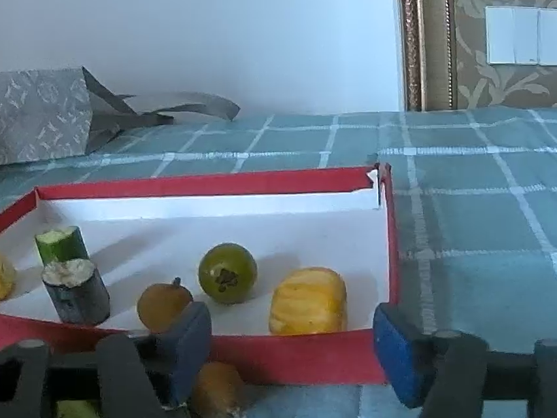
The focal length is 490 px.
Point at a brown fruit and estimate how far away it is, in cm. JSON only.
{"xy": [162, 302], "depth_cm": 25.1}
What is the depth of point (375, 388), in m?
0.21
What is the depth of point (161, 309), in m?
0.25
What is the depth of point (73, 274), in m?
0.27
